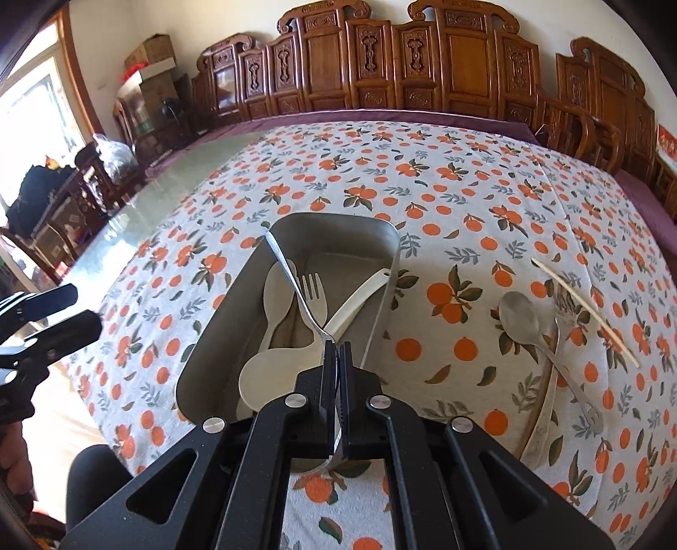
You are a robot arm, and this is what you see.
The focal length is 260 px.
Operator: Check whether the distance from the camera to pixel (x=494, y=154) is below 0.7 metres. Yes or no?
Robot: Yes.
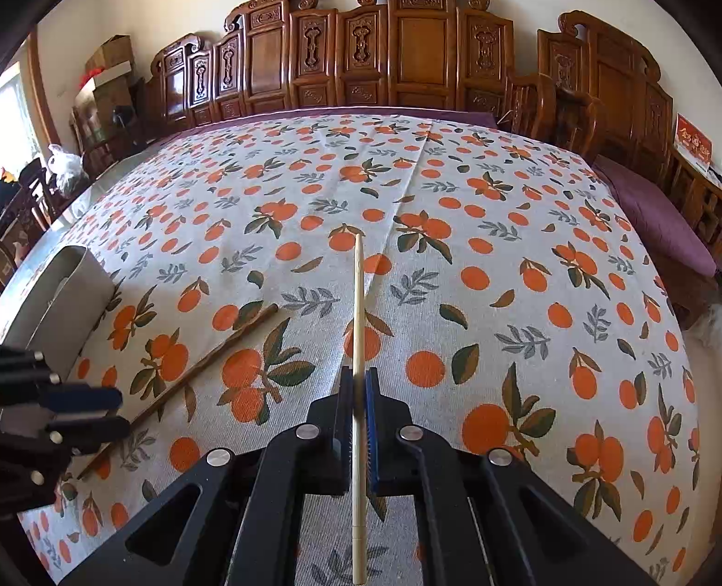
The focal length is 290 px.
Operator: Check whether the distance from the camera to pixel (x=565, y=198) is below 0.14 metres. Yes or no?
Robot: No.
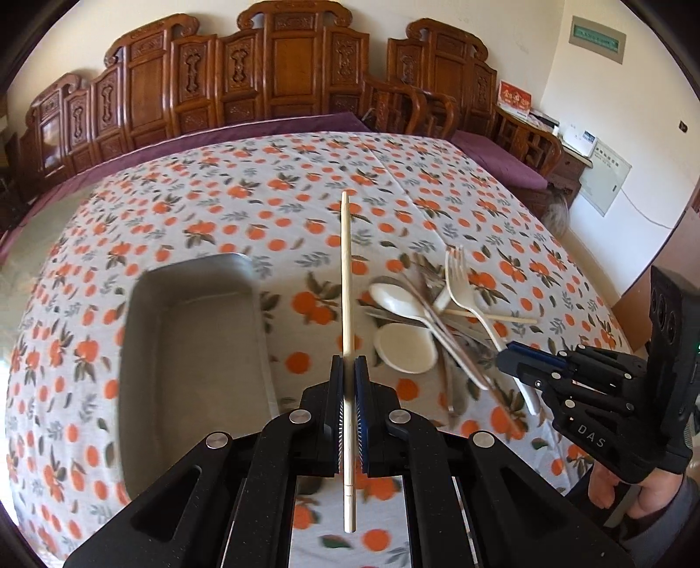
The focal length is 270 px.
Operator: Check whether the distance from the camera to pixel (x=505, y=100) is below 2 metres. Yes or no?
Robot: Yes.
